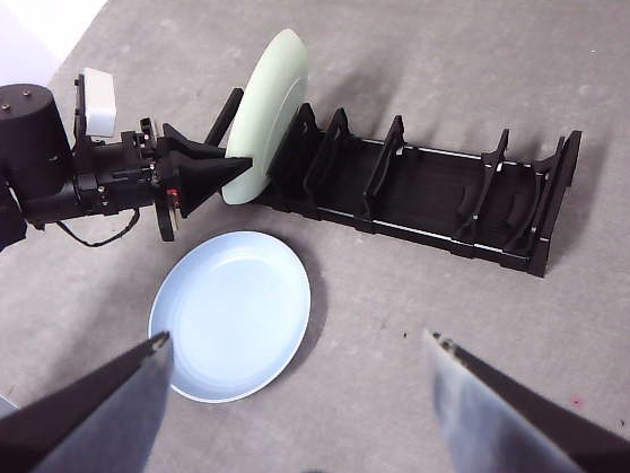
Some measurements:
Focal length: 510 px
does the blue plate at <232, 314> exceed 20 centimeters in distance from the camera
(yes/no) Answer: Yes
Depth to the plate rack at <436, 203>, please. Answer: The plate rack at <436, 203> sits about 56.2 centimeters away.
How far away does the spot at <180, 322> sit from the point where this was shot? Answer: Roughly 59.6 centimeters.
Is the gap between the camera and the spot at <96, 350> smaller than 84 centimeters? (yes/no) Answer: Yes
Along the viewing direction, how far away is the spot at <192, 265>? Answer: Around 61.3 centimeters.
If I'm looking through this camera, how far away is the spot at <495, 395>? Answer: 9.8 centimeters or so.
